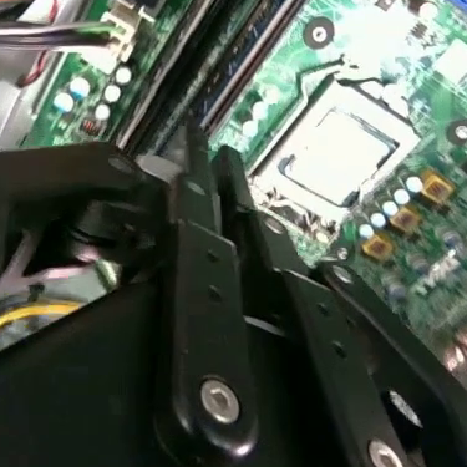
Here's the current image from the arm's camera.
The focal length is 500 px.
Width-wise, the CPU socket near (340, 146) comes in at 0.06 meters.
